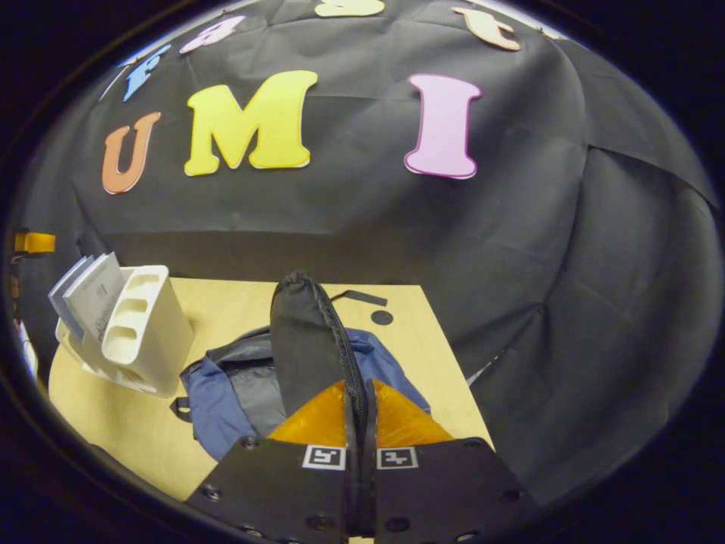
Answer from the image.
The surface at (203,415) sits 27.9 cm from the camera.
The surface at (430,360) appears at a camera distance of 50.0 cm.
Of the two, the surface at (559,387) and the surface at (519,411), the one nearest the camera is the surface at (559,387).
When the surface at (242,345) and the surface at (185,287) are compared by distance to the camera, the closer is the surface at (242,345).
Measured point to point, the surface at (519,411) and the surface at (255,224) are 113.6 cm apart.
